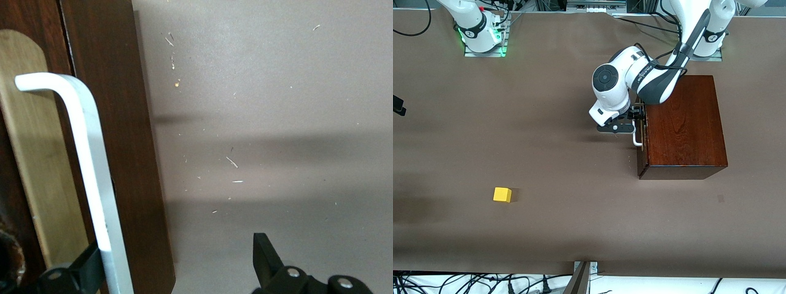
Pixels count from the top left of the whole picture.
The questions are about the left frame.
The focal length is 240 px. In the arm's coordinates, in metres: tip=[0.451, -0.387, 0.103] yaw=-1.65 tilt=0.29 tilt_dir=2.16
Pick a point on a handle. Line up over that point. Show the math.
Handle: pixel (93, 178)
Spot straight below the gripper: (212, 178)
Gap right in the picture: about -0.033 m
Gap up in the picture: about 0.060 m
Picture right, in the arm's axes = (cos(yaw), sin(yaw)) = (cos(-1.65), sin(-1.65)) = (-0.079, -0.997)
Picture up, in the arm's axes = (-sin(yaw), cos(yaw)) = (0.997, -0.079)
Move = gap right * picture right + gap up * picture up = -0.033 * (-0.079, -0.997) + 0.060 * (0.997, -0.079) = (0.062, 0.028) m
New position = tip + move = (0.451, -0.387) + (0.062, 0.028) = (0.513, -0.359) m
Length of the move = sqrt(0.062^2 + 0.028^2) = 0.068 m
Lined up before moving (within 0.02 m)? 0.068 >= 0.02, so no
